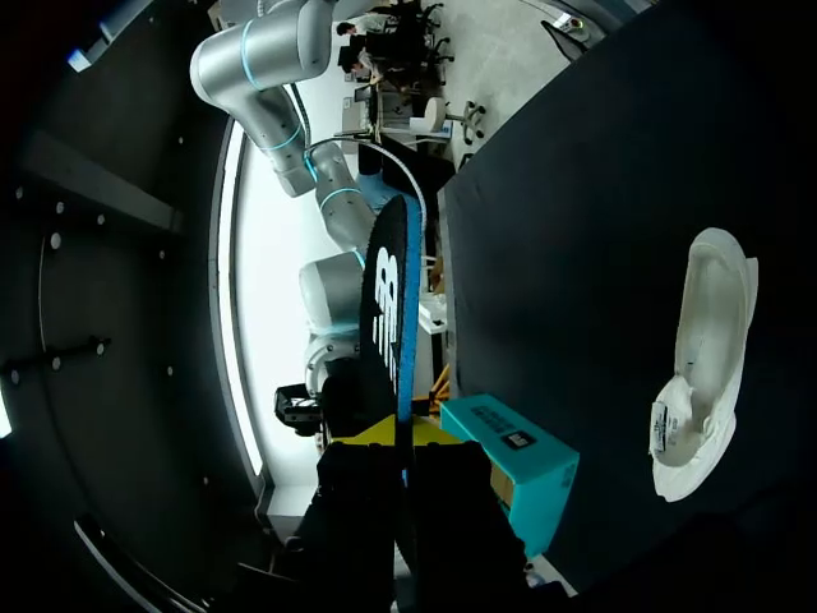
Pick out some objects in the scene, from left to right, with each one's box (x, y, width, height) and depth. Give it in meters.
1. white office chair: [412, 97, 74, 49], 1.692 m
2. teal cardboard box: [440, 395, 140, 162], 0.334 m

